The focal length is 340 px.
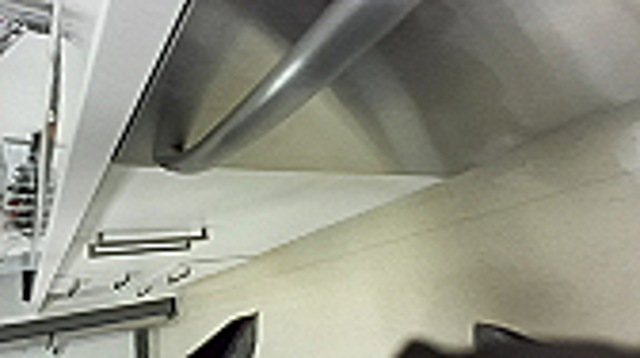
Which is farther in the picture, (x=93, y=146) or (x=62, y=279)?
(x=62, y=279)

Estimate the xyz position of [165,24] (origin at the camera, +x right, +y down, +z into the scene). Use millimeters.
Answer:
(-89, -89, 199)

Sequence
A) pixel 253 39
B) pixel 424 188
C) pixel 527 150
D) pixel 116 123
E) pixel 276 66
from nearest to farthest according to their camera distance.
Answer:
pixel 276 66
pixel 253 39
pixel 116 123
pixel 527 150
pixel 424 188

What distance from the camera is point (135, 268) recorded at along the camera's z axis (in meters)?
1.240

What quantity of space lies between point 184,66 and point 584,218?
2.710ft

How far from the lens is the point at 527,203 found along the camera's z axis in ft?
2.624

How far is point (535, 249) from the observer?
78.4cm

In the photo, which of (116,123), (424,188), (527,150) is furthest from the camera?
(424,188)

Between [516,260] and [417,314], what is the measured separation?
32.9 cm

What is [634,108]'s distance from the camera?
0.669 m

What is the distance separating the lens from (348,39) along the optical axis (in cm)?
16.9

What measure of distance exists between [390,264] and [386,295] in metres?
0.098

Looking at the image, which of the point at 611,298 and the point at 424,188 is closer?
the point at 611,298

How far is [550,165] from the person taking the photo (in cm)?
77.0

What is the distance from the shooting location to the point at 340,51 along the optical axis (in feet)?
0.569

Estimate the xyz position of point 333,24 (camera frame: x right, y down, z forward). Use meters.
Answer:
(0.007, -0.073, 0.163)

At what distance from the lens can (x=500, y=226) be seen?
839 millimetres

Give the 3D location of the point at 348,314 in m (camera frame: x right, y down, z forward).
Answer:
(0.104, 0.480, 1.215)

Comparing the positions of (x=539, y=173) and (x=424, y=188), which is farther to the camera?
(x=424, y=188)

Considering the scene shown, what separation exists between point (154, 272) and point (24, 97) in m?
0.783

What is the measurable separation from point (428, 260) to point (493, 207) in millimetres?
239

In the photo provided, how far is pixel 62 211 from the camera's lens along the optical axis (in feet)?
1.611

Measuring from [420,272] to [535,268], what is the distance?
299mm
